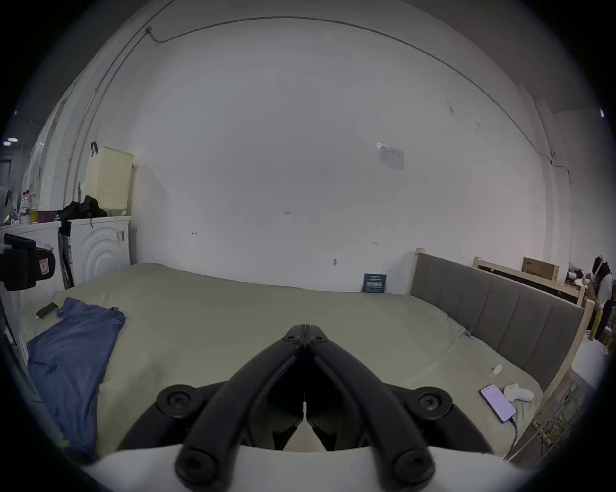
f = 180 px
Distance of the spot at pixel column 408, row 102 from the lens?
107.9 cm.
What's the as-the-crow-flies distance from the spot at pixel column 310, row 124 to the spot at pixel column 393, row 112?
70.0 cm.
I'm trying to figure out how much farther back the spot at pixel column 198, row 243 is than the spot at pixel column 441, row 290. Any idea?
28.3 cm.
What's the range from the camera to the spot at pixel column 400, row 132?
111.7 cm.
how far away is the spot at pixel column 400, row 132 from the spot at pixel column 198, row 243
171.8 cm.
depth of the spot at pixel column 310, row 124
107.1 cm.
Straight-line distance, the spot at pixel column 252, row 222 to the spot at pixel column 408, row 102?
163.7 cm.
